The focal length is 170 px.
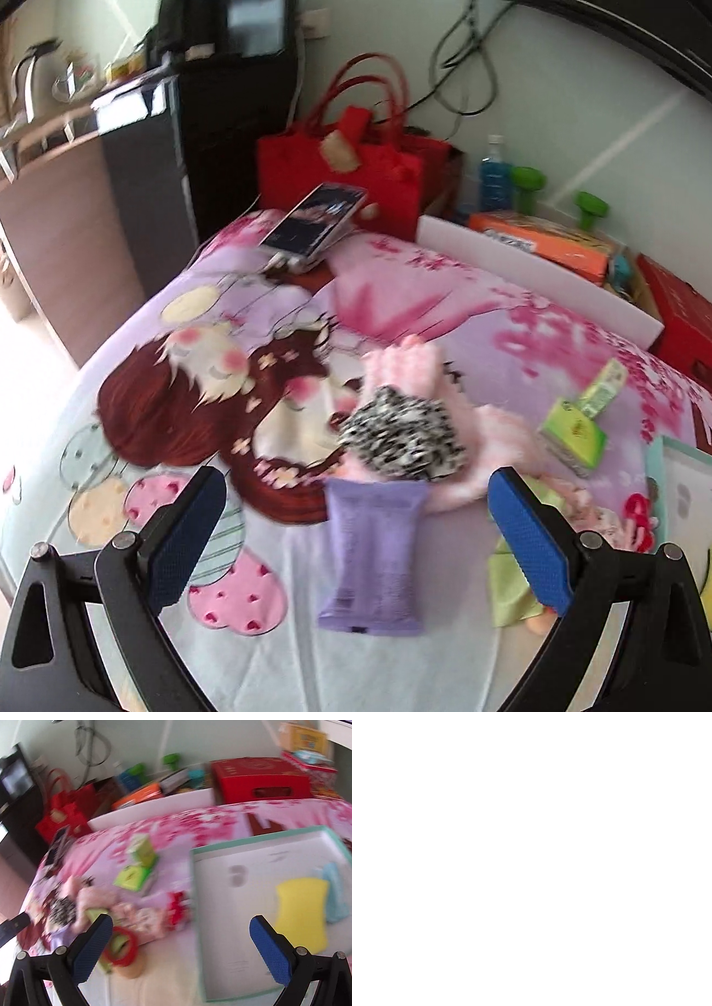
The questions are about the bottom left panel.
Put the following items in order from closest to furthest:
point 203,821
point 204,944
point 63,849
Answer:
point 204,944
point 203,821
point 63,849

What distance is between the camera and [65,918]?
0.790 feet

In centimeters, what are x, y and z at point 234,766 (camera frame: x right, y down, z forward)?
(20.6, -34.2, 48.4)

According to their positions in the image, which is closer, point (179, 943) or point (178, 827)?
point (179, 943)

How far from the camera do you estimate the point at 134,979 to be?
18.0 centimetres

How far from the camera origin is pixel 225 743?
0.539 metres

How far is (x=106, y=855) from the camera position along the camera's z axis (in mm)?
384

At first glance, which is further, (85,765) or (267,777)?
(85,765)

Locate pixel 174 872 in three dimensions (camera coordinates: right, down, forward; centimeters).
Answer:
(-0.3, 1.7, 29.5)

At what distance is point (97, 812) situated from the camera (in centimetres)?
55.3

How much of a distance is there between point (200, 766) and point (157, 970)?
723mm

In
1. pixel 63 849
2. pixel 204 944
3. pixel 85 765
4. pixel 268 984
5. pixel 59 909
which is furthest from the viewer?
pixel 85 765

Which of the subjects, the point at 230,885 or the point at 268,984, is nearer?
the point at 268,984

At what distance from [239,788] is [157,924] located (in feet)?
1.437

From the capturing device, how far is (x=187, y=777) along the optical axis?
0.527 metres

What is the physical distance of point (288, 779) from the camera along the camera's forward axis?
0.389 metres

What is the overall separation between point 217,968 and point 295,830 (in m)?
0.266

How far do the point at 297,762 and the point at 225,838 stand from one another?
0.510 m

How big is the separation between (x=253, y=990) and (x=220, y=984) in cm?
4.4

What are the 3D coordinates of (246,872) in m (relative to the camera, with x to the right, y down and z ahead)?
(0.114, 0.015, 0.250)

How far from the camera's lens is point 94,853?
41.0cm

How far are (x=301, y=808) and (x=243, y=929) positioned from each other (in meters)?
0.348

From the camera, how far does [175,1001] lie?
0.494ft
